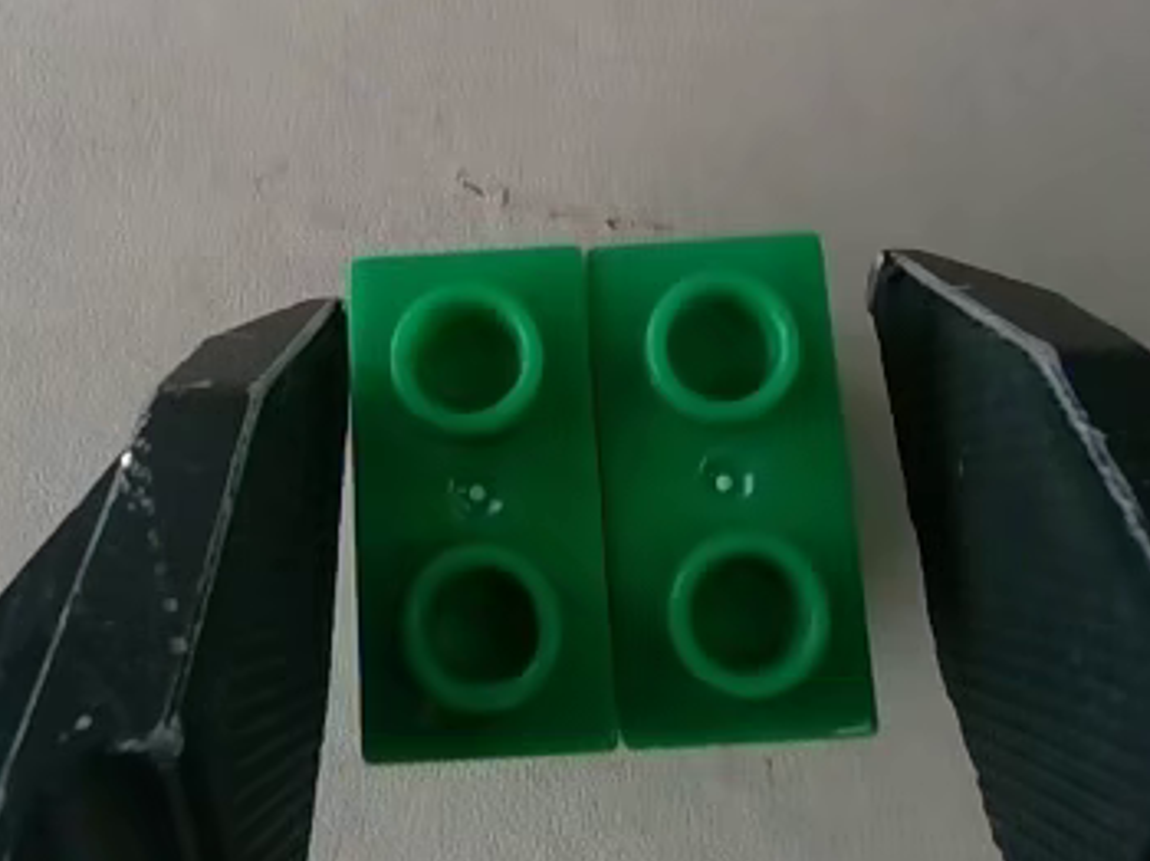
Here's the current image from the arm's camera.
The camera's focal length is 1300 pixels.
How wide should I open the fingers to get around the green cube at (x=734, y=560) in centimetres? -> Approximately 1.6 cm.
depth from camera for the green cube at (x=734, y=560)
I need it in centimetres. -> Approximately 8.4 cm.
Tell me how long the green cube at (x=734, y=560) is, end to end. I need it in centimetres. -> Approximately 3.3 cm.
